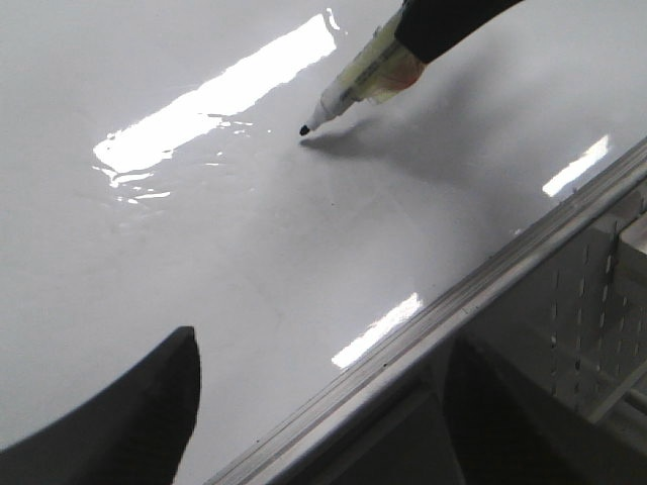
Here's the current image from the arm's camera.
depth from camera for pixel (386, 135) Its depth is about 29.2 cm.
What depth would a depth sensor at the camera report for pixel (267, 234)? I'd say 26.3 cm.
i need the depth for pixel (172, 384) Looks like 9.5 cm.
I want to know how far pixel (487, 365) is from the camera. The camera is 9.4 cm from pixel (487, 365).
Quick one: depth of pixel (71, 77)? Roughly 26.2 cm from the viewpoint.
